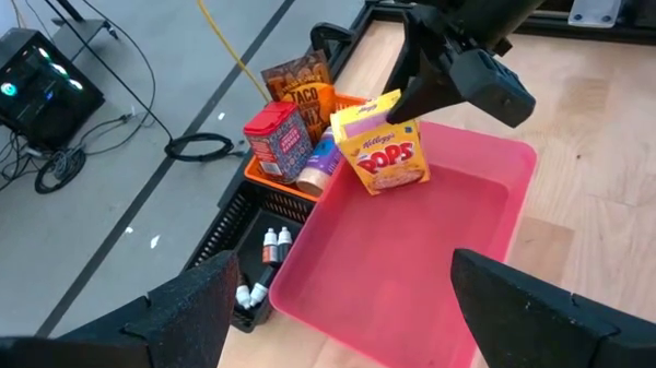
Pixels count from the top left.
Operator: Tell me the horizontal and vertical moves to align the end effector with the pink tray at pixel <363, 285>. I need it in mm. Don't use digits.
Robot: Forty-nine millimetres right, one hundred sixty-six millimetres down
Operator: By how much, and which way, is the orange basket at pixel <252, 170> off to the side of the gripper (mm)? Don't use digits.
Robot: Eighty-two millimetres left
Operator: Relative to the gripper, is the black basket at pixel <258, 203> on the left? Return a boolean.
Robot: True
